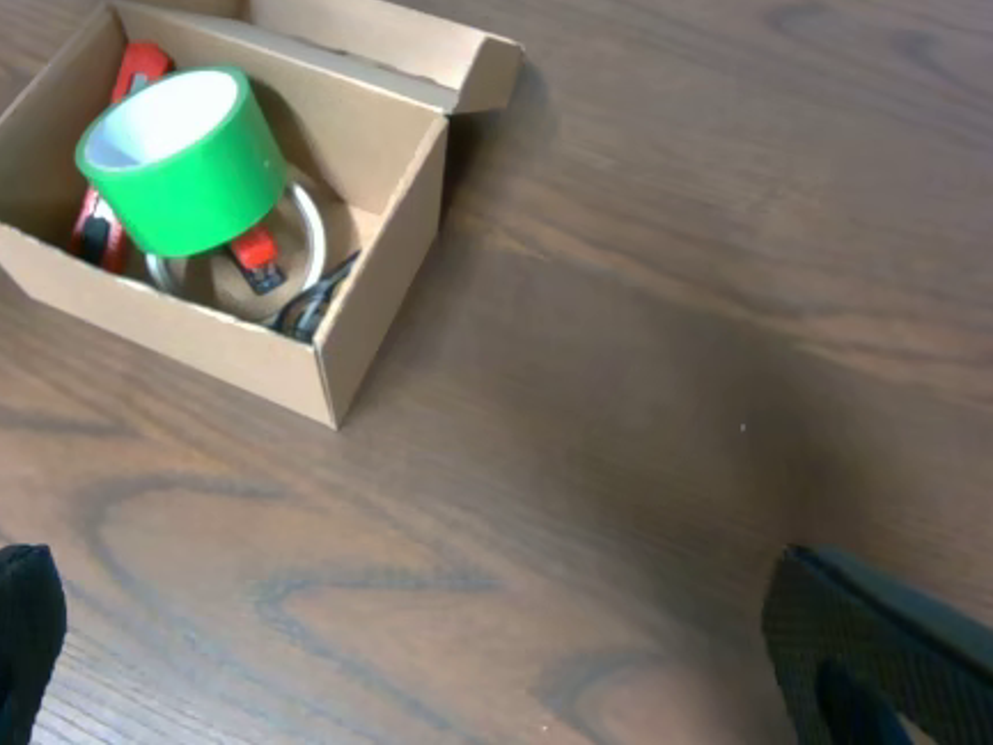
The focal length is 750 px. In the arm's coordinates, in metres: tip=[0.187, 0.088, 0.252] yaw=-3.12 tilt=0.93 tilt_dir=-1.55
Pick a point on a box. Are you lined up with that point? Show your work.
Box: pixel (361, 67)
Going straight down, the gripper lands at: (408, 698)
Error right in the image ≈ -0.025 m
Error up in the image ≈ 0.275 m
Image right, in the arm's axes = (cos(yaw), sin(yaw)) = (cos(-3.12), sin(-3.12)) = (-1.000, -0.022)
Image up, in the arm's axes = (-sin(yaw), cos(yaw)) = (0.022, -1.000)
Move = error right × image right + error up × image up = -0.025 × (-1.000, -0.022) + 0.275 × (0.022, -1.000) = (0.031, -0.274) m
New position = tip + move = (0.187, 0.088) + (0.031, -0.274) = (0.218, -0.186) m
Distance to move = √(0.031² + (-0.274)²) = 0.276 m
Lined up (within 0.02 m)? 0.276 ≥ 0.02, so no
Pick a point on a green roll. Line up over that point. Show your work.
Green roll: pixel (177, 157)
Going straight down, the gripper lands at: (408, 698)
Error right in the image ≈ -0.102 m
Error up in the image ≈ 0.205 m
Image right, in the arm's axes = (cos(yaw), sin(yaw)) = (cos(-3.12), sin(-3.12)) = (-1.000, -0.022)
Image up, in the arm's axes = (-sin(yaw), cos(yaw)) = (0.022, -1.000)
Move = error right × image right + error up × image up = -0.102 × (-1.000, -0.022) + 0.205 × (0.022, -1.000) = (0.107, -0.203) m
New position = tip + move = (0.187, 0.088) + (0.107, -0.203) = (0.294, -0.115) m
Distance to move = √(0.107² + (-0.203)²) = 0.229 m
Lined up before moving (within 0.02 m)? 0.229 ≥ 0.02, so no
